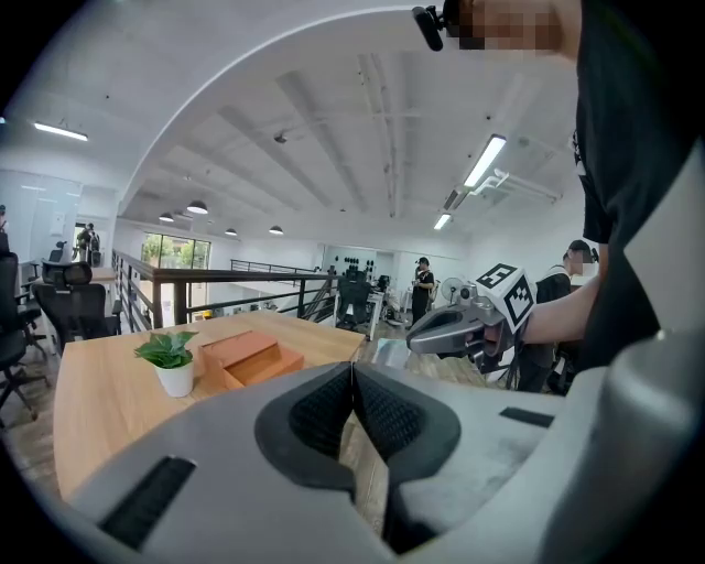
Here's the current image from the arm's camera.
Q1. Along the viewing direction, how far away is the spot at (381, 206)?
A1. approx. 5.31 meters

Q2. Along the viewing direction, how far away is the spot at (236, 167)?
A2. approx. 3.41 meters

Q3. Along the viewing direction, how far away is the spot at (397, 302)?
A3. approx. 4.45 meters

Q4. Along the viewing direction, how far away is the spot at (290, 337)?
A4. approx. 0.81 meters

Q5. Along the viewing direction, how far away is the spot at (373, 153)?
A5. approx. 2.87 meters

Q6. Along the viewing direction, how far away is the spot at (335, 156)?
A6. approx. 3.13 meters

Q7. Tell me the distance from the viewpoint to the spot at (467, 249).
A7. approx. 5.08 meters

